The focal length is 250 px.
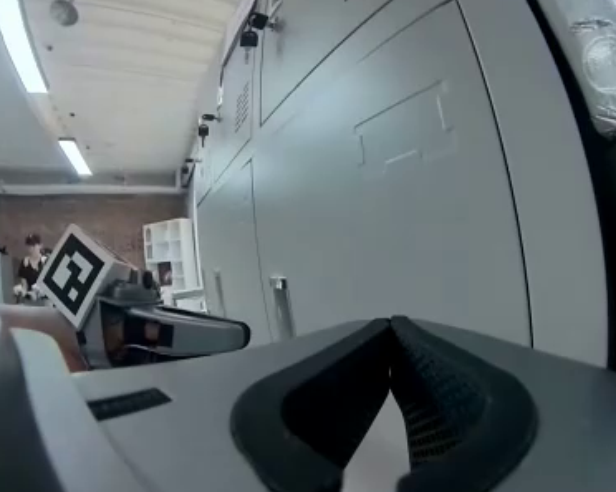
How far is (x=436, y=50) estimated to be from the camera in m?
0.092

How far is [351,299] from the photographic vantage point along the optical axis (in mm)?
180

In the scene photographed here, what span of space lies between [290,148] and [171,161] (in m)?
4.582

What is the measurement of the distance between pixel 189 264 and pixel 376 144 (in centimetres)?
441.2

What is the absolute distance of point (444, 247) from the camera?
109mm

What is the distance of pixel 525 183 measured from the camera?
0.231ft

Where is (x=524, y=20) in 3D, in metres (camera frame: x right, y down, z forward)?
(0.085, -0.094, 0.051)

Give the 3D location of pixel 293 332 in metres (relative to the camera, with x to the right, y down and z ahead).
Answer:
(-0.017, 0.091, 0.274)

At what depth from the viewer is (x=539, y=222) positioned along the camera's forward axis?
69 millimetres

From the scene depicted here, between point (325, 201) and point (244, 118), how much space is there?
25.6cm

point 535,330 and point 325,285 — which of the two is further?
point 325,285

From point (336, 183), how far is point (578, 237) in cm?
15.0

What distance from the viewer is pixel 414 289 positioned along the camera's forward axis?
5.10 inches

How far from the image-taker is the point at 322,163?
0.192m

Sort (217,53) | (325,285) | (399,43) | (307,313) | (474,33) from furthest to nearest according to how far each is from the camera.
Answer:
1. (217,53)
2. (307,313)
3. (325,285)
4. (399,43)
5. (474,33)

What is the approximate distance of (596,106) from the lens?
0.228ft

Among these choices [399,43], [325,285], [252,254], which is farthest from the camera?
[252,254]

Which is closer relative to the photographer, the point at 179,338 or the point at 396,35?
the point at 396,35

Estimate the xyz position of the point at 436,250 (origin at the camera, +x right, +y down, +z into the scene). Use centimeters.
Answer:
(6.3, 0.4, 11.4)

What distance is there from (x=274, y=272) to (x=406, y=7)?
277mm

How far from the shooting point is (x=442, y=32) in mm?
86

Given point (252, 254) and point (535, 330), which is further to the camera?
point (252, 254)

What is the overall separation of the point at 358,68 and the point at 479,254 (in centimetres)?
14.5
